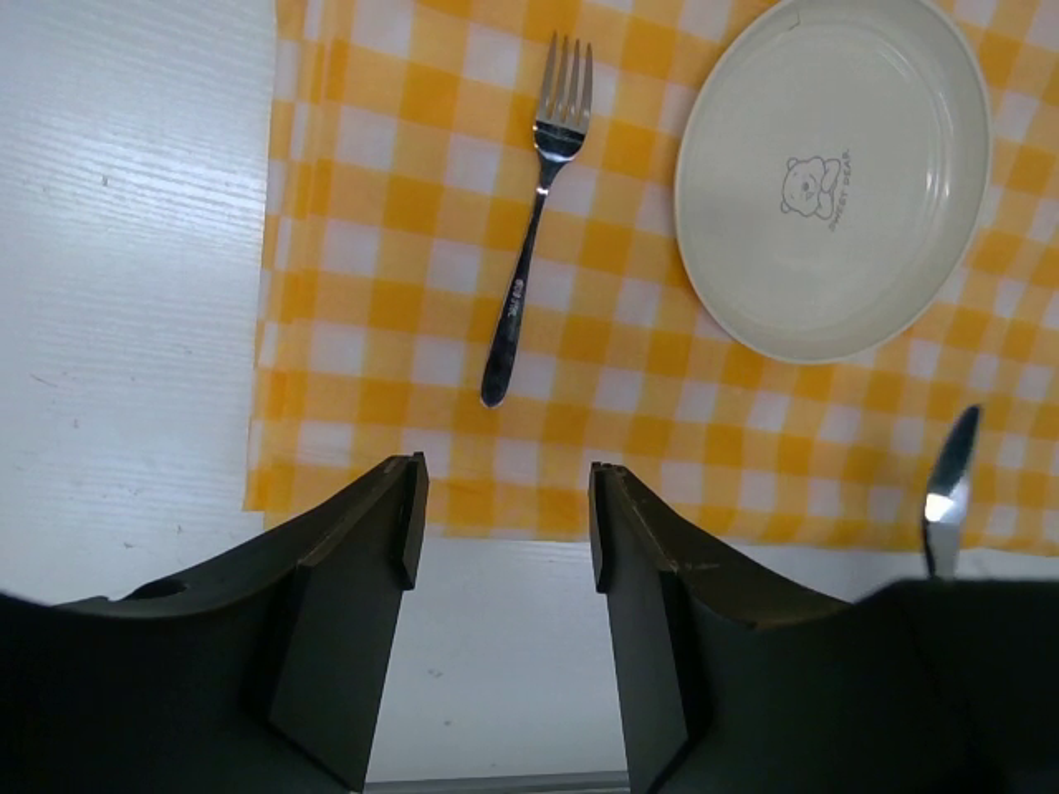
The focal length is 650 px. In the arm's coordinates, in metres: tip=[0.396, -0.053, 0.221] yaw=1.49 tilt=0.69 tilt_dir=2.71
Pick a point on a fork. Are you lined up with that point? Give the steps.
Fork: pixel (560, 128)
Going straight down, the gripper lands at: (417, 346)
Offset right in the image: about 0.072 m
Offset up in the image: about 0.107 m
Image right, in the arm's axes = (cos(yaw), sin(yaw)) = (cos(1.49), sin(1.49)) = (0.081, 0.997)
Image up, in the arm's axes = (-sin(yaw), cos(yaw)) = (-0.997, 0.081)
Move = offset right * image right + offset up * image up = 0.072 * (0.081, 0.997) + 0.107 * (-0.997, 0.081) = (-0.101, 0.080) m
New position = tip + move = (0.396, -0.053) + (-0.101, 0.080) = (0.295, 0.027) m
Length of the move = sqrt((-0.101)^2 + 0.080^2) = 0.129 m
Lined up (within 0.02 m)? 0.129 >= 0.02, so no
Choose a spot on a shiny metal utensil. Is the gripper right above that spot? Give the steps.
Shiny metal utensil: pixel (947, 500)
Going straight down, the gripper lands at: (417, 346)
Offset right in the image: about 0.354 m
Offset up in the image: about -0.119 m
Image right, in the arm's axes = (cos(yaw), sin(yaw)) = (cos(1.49), sin(1.49)) = (0.081, 0.997)
Image up, in the arm's axes = (-sin(yaw), cos(yaw)) = (-0.997, 0.081)
Move = offset right * image right + offset up * image up = 0.354 * (0.081, 0.997) + (-0.119) * (-0.997, 0.081) = (0.147, 0.343) m
New position = tip + move = (0.396, -0.053) + (0.147, 0.343) = (0.543, 0.290) m
Length of the move = sqrt(0.147^2 + 0.343^2) = 0.373 m
Lined up (within 0.02 m)? 0.373 >= 0.02, so no
